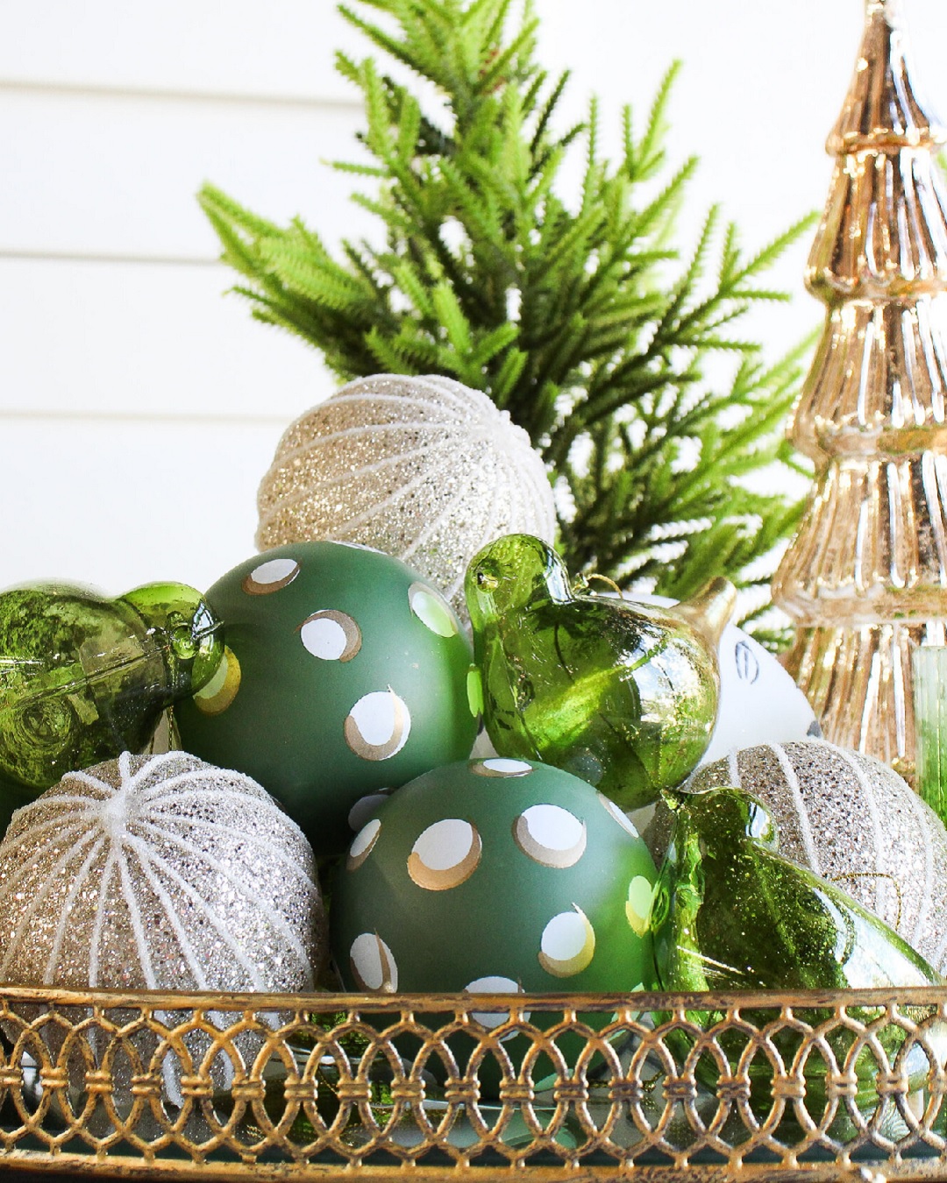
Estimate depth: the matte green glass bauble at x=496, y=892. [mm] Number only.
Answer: 533
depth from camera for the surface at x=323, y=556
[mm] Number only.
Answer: 621
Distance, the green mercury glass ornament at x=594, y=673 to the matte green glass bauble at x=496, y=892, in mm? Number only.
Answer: 87
